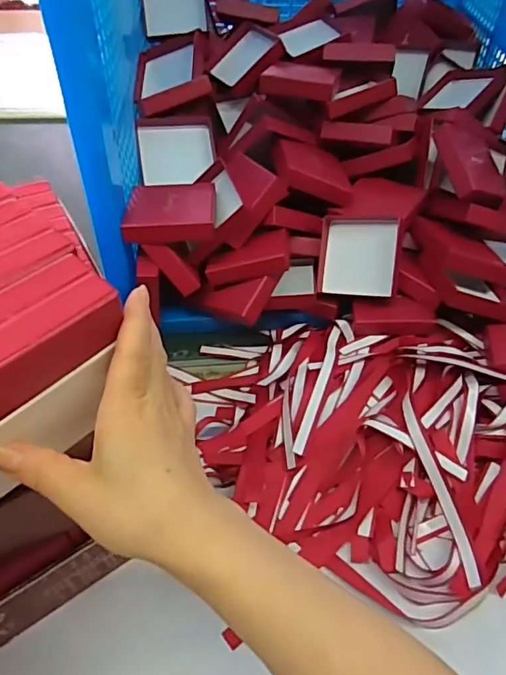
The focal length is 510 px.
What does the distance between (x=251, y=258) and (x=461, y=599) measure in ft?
1.225

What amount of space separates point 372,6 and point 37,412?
0.761 metres

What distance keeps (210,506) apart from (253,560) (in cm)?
3.2

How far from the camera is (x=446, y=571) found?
1.434ft

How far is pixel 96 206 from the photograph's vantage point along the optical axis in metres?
0.486

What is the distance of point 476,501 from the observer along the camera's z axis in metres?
0.473

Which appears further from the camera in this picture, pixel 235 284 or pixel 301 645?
pixel 235 284

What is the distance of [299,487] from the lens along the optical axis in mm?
493

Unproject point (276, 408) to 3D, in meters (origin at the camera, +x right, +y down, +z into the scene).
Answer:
(0.024, 0.072, 0.527)

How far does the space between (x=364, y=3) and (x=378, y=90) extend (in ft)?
0.798

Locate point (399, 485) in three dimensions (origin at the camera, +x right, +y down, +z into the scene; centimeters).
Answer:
(13.7, 13.7, 47.8)

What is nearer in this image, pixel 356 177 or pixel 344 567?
pixel 344 567

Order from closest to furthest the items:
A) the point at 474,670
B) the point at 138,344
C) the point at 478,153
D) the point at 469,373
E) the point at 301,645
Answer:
the point at 301,645
the point at 138,344
the point at 474,670
the point at 469,373
the point at 478,153

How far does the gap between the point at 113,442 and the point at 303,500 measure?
273mm

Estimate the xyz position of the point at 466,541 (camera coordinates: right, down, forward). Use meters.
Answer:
(0.187, 0.178, 0.447)

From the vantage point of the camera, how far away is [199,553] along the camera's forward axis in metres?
0.246

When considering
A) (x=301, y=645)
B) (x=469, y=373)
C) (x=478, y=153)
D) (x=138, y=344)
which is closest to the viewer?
(x=301, y=645)

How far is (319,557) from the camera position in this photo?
0.460 meters

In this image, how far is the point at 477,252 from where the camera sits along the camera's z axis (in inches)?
23.65

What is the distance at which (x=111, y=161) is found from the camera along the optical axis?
1.591ft

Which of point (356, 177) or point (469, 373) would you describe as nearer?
point (469, 373)

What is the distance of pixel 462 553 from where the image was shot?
0.446m
